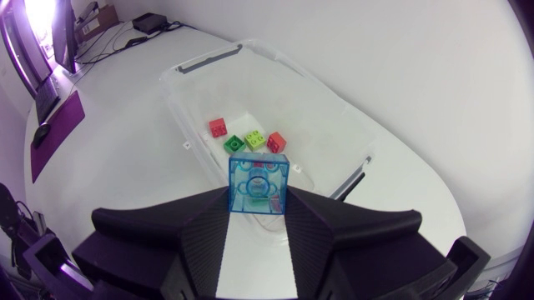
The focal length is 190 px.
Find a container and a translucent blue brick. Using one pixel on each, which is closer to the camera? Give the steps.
Container: at (213, 57), depth ≈ 29.0 cm
Translucent blue brick: at (259, 185), depth ≈ 10.0 cm
Compare the depths: 10.0 < 29.0
Closer to the camera: translucent blue brick
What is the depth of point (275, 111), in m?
0.345
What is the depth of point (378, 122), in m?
0.465
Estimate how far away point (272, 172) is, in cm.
9.9
